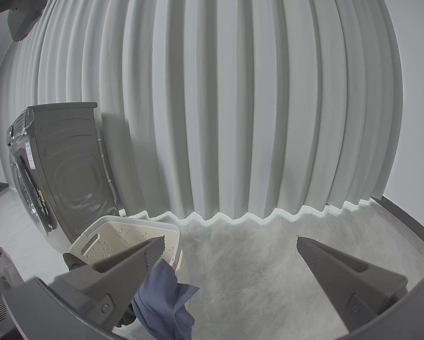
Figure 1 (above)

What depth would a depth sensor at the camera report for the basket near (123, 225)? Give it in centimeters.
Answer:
approx. 51.5 centimeters
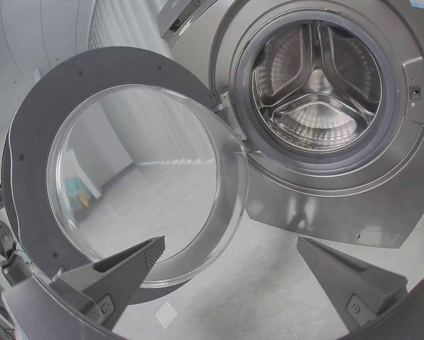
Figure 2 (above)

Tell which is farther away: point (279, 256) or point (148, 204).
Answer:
point (148, 204)
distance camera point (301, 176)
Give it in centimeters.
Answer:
approx. 30.7 centimeters
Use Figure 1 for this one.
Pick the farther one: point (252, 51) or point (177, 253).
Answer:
point (252, 51)
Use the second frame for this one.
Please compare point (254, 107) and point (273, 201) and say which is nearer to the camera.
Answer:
point (254, 107)
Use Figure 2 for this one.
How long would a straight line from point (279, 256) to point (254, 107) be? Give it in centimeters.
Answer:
approx. 49.8 centimeters
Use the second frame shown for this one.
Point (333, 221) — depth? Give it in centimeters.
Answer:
approx. 30.6 centimeters
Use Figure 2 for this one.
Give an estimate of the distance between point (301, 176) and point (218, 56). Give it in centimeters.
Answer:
approx. 34.5 centimeters
